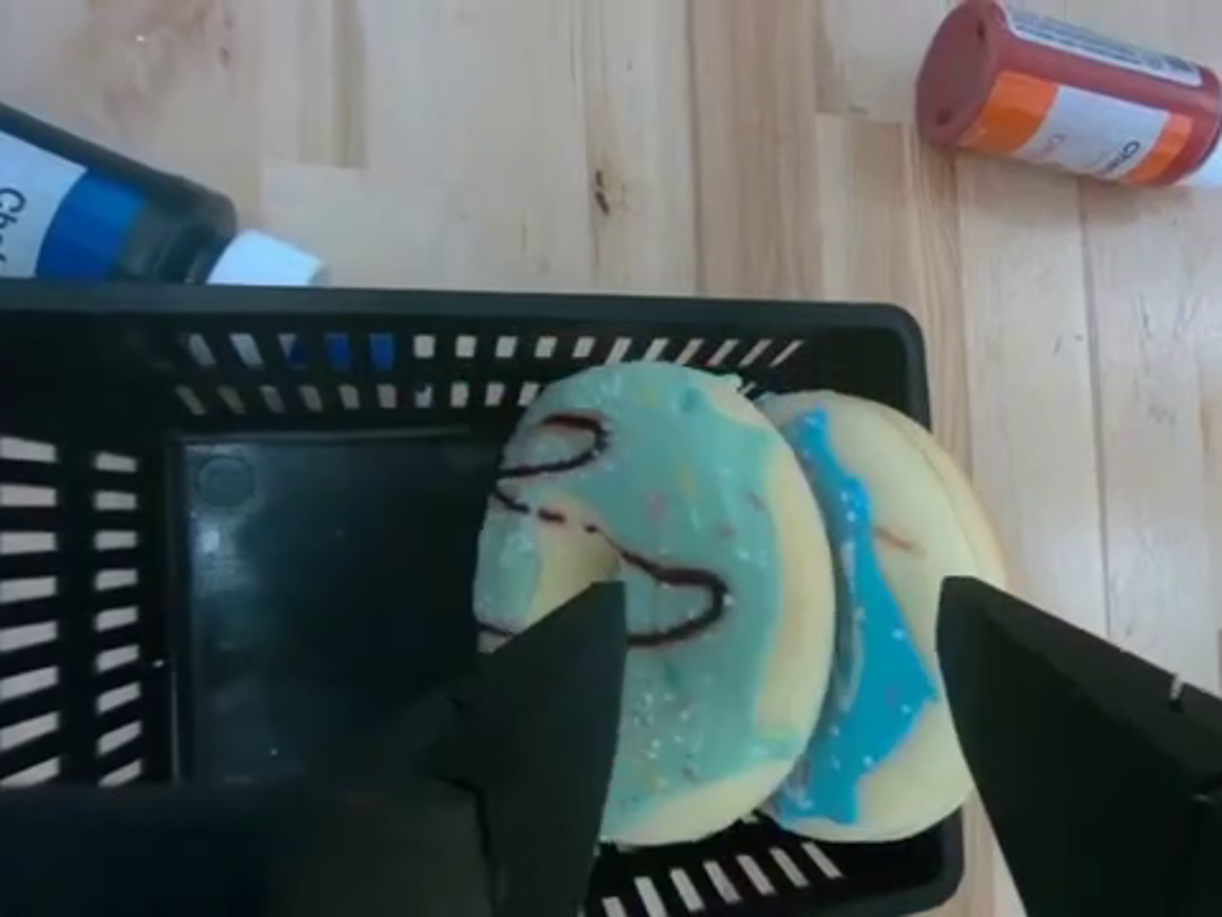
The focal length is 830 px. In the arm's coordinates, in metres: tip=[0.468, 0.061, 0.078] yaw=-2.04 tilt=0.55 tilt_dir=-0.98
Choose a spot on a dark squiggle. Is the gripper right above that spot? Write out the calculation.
Dark squiggle: pixel (716, 599)
Spot straight below the gripper: (761, 605)
Gap right in the image ≈ -0.006 m
Gap up in the image ≈ 0.000 m
Image right, in the arm's axes = (cos(yaw), sin(yaw)) = (cos(-2.04), sin(-2.04)) = (-0.452, -0.892)
Image up, in the arm's axes = (-sin(yaw), cos(yaw)) = (0.892, -0.452)
Move = gap right * image right + gap up * image up = -0.006 * (-0.452, -0.892) + 0.000 * (0.892, -0.452) = (0.003, 0.005) m
Target = tip + move = (0.468, 0.061) + (0.003, 0.005) = (0.471, 0.066) m
Distance to move = sqrt(0.003^2 + 0.005^2) = 0.006 m
Lined up (within 0.02 m)? 0.006 < 0.02, so yes
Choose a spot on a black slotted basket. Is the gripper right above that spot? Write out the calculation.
Black slotted basket: pixel (408, 332)
Spot straight below the gripper: (761, 605)
Gap right in the image ≈ -0.053 m
Gap up in the image ≈ 0.045 m
Image right, in the arm's axes = (cos(yaw), sin(yaw)) = (cos(-2.04), sin(-2.04)) = (-0.452, -0.892)
Image up, in the arm's axes = (-sin(yaw), cos(yaw)) = (0.892, -0.452)
Move = gap right * image right + gap up * image up = -0.053 * (-0.452, -0.892) + 0.045 * (0.892, -0.452) = (0.064, 0.027) m
Target = tip + move = (0.468, 0.061) + (0.064, 0.027) = (0.532, 0.088) m
Distance to move = sqrt(0.064^2 + 0.027^2) = 0.069 m
Lined up (within 0.02 m)? 0.069 >= 0.02, so no
